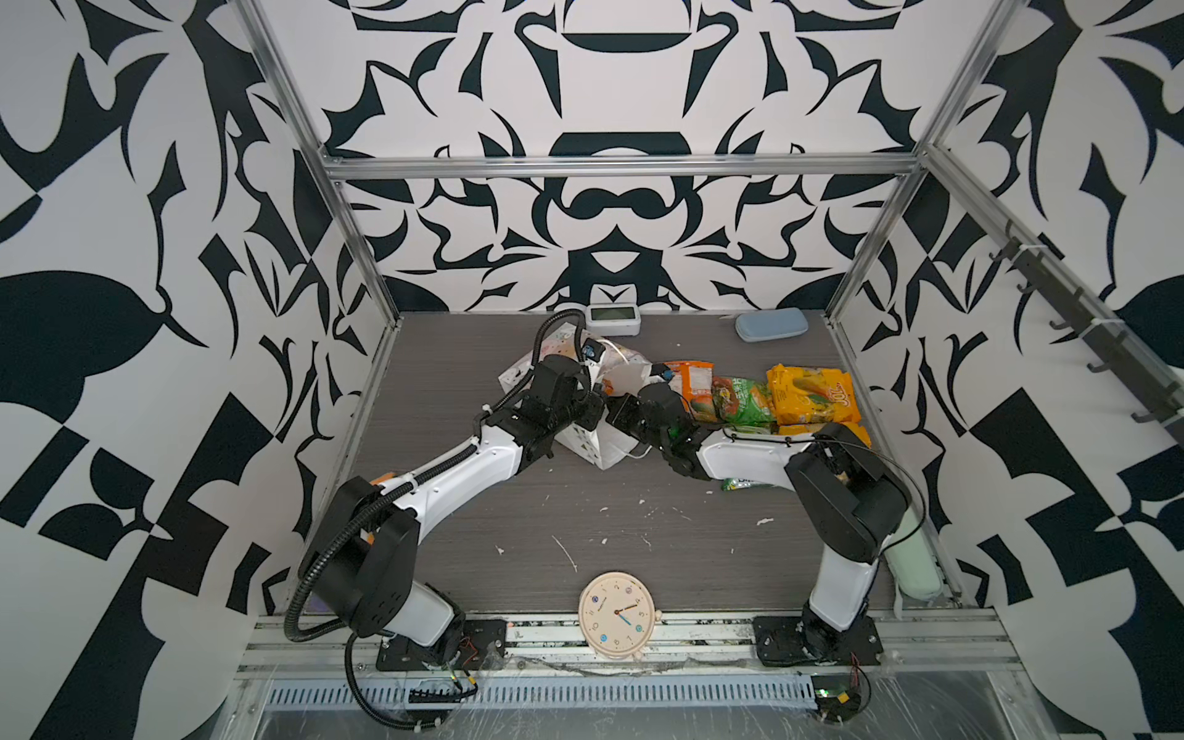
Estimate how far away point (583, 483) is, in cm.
93.7
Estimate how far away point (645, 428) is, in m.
0.815
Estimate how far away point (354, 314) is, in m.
1.111
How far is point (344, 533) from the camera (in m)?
0.405
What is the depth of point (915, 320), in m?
0.979
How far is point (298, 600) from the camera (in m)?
0.379
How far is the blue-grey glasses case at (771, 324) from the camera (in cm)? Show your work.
Real span ≈ 18.6 cm
Edges: (735, 327), (807, 322)
Span in the image = √((807 - 735)² + (327 - 322)²) = 72 px
Focal length ≈ 470 px
Distance from the camera = focal length · real span / span in the image = 470 · 18.6 / 72 = 121.4 cm
